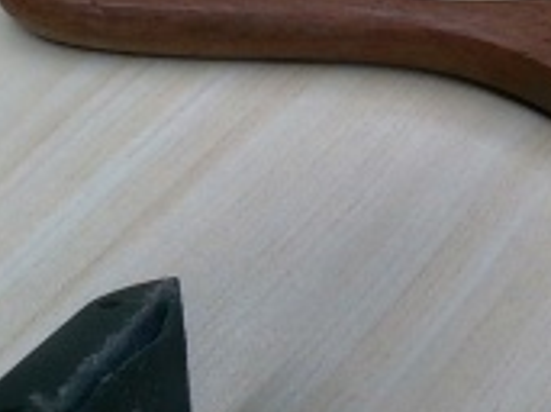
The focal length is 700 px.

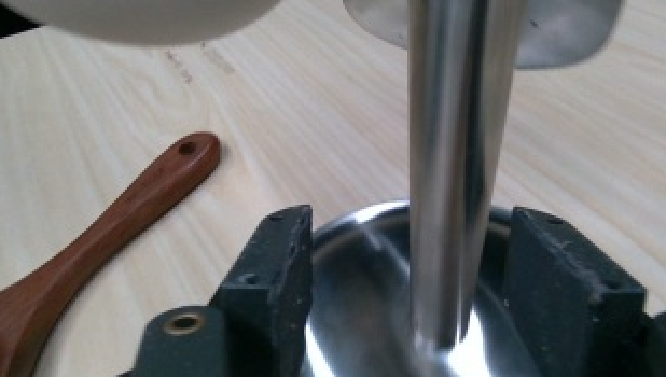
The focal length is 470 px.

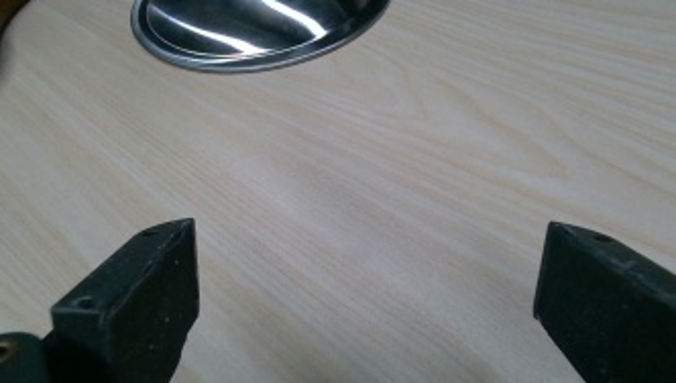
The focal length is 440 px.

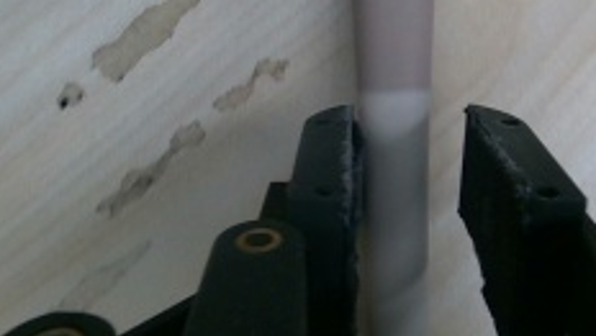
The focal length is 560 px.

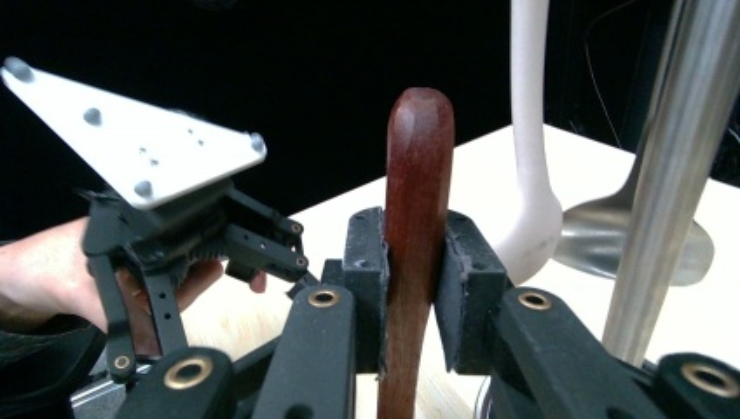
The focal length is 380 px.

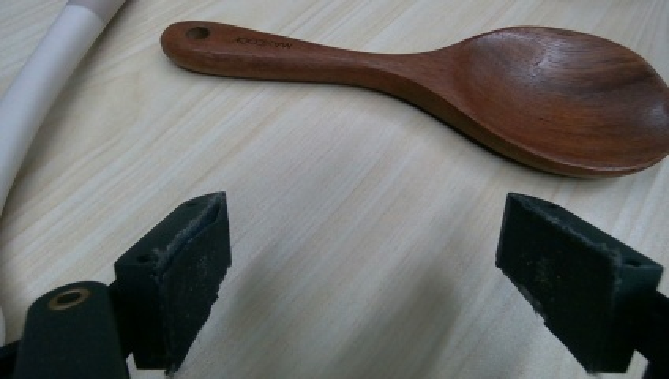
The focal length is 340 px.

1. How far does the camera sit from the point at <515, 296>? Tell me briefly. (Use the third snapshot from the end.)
The estimated depth of the point at <515, 296> from the camera is 74mm.
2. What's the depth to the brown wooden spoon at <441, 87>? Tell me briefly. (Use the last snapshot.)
In camera coordinates, the brown wooden spoon at <441, 87> has a depth of 137mm.
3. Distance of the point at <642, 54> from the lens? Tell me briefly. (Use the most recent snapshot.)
The point at <642, 54> appears at a camera distance of 172mm.
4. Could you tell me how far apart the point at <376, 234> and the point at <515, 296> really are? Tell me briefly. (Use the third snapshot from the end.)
A straight line from the point at <376, 234> to the point at <515, 296> would be 30mm long.
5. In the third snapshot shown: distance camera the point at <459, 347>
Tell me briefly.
The point at <459, 347> has a depth from the camera of 126mm.
